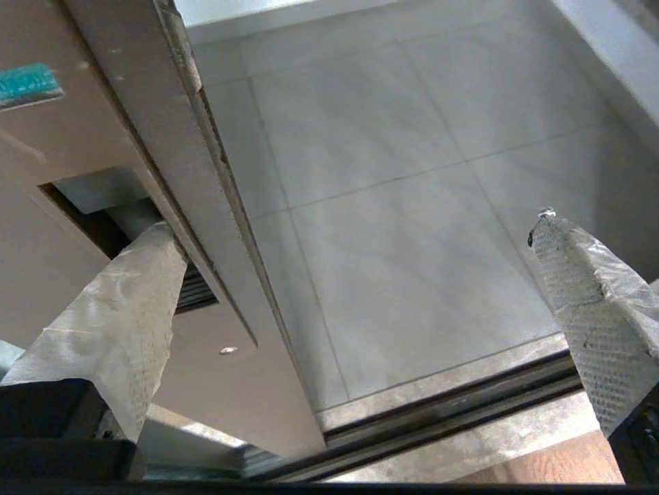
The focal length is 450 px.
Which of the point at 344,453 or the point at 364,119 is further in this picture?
the point at 364,119

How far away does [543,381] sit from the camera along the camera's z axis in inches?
45.64

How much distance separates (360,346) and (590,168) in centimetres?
98.2

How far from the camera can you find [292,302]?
1.31 meters

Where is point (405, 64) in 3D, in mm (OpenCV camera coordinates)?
(287, -692, 1704)

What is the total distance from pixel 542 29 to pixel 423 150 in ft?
2.55

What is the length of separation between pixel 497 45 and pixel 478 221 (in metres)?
0.79

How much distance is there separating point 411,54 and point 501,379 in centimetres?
122.4

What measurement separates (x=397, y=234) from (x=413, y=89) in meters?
0.60

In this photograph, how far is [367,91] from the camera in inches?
65.05

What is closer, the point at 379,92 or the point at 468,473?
the point at 468,473

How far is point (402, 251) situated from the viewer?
1.38 metres

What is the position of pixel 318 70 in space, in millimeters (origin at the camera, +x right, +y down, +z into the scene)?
(-43, -667, 1693)

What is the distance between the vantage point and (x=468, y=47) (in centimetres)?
174.0

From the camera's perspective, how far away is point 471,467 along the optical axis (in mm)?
1063

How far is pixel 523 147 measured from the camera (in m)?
1.54

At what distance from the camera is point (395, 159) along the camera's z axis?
152.9 cm

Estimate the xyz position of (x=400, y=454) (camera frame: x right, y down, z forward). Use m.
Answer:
(0.175, 0.510, 1.094)

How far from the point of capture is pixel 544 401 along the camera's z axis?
3.693 ft

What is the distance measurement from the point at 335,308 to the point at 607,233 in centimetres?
87.0

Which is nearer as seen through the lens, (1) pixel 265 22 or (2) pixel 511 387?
(2) pixel 511 387
